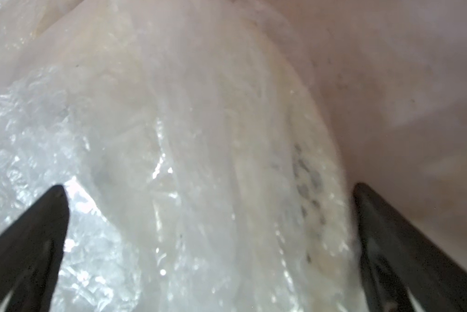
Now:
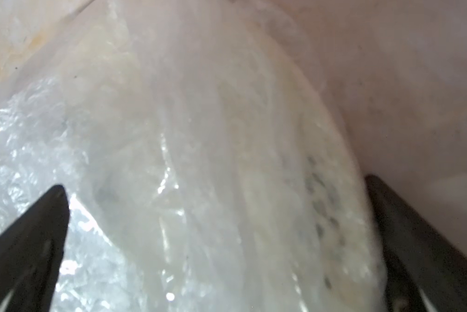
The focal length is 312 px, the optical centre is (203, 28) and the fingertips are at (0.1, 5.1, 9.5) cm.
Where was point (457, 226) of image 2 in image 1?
[414, 183]
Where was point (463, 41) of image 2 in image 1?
[415, 21]
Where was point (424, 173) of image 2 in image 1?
[385, 139]
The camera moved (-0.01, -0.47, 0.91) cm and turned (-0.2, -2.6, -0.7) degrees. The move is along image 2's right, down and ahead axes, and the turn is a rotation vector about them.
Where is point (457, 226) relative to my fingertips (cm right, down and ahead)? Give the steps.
Same point in image 1: (414, 183)
Lens distortion: small
Without the rotation = (414, 183) rotated by (0.2, 2.6, 0.7) degrees = (433, 189)
Parallax in y = 189 - 226 = -37 px
Pixels from centre = 189 - 28 = 161 px
Depth = (focal length · move down - pixels from centre · move ahead) / parallax = (312 · (-0.47) - 161 · 0.91) / (-37) = (-146.64 - 146.51) / (-37) = -293.15 / (-37) = 7.9 cm
Right of the camera ≈ 6.5 cm
Down from the camera ≈ 4.7 cm
From the fingertips = (right, down, depth) - fingertips = (6.5, 4.7, 7.9) - (0.1, 5.1, 9.5) = (6.4, -0.4, -1.6) cm
Would the fingertips close on that exact spot? no
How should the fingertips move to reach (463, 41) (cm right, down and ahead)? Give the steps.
Same point in image 1: (415, 21)
Lens distortion: small
Without the rotation = (415, 21) rotated by (0.2, 2.6, 0.7) degrees = (436, 22)
Parallax in x = 436 - 463 = -27 px
Pixels from centre = 436 - 203 = 233 px
Depth = (focal length · move right - pixels from centre · move ahead) / parallax = (312 · (-0.01) - 233 · 0.91) / (-27) = (-3.12 - 212.03) / (-27) = -215.15 / (-27) = 8.0 cm
Right of the camera = (x - centre x) · depth / focal length = (463 - 203) · 8.0 / 312 = 6.7 cm
Down from the camera = (y - centre y) · depth / focal length = (41 - 28) · 8.0 / 312 = 0.3 cm
From the fingertips = (right, down, depth) - fingertips = (6.7, 0.3, 8.0) - (0.1, 5.1, 9.5) = (6.6, -4.8, -1.5) cm
Would the fingertips close on that exact spot? no
